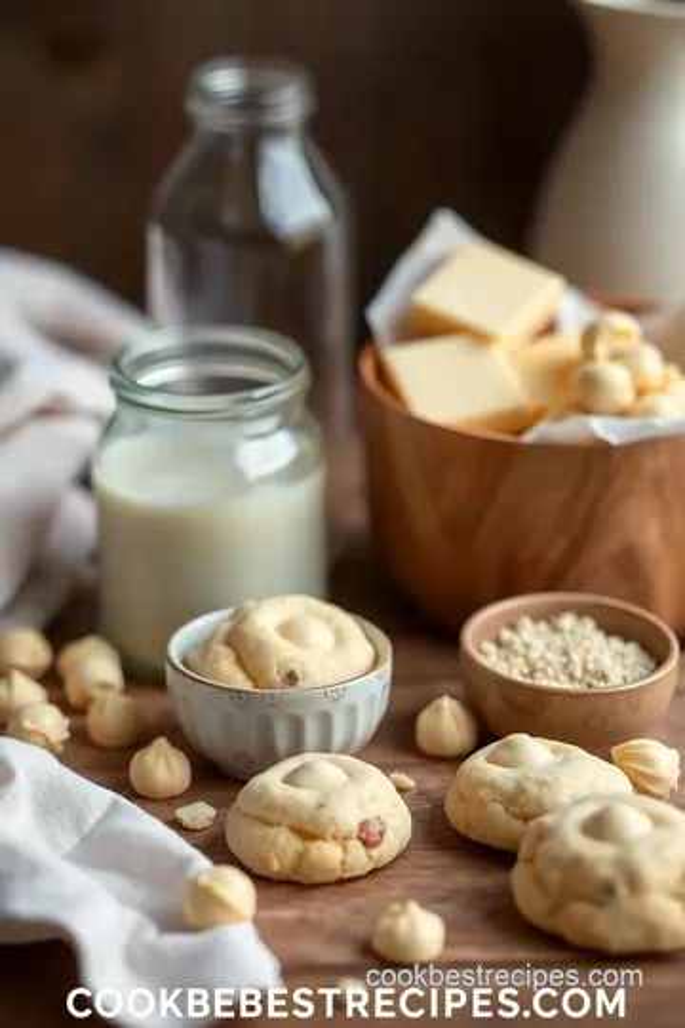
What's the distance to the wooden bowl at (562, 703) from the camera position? 93.1 centimetres
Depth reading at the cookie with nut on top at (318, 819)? 86.5 centimetres
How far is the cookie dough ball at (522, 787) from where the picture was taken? 88.2 centimetres
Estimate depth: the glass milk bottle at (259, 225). 116.3 centimetres
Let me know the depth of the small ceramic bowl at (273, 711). 92.0 centimetres
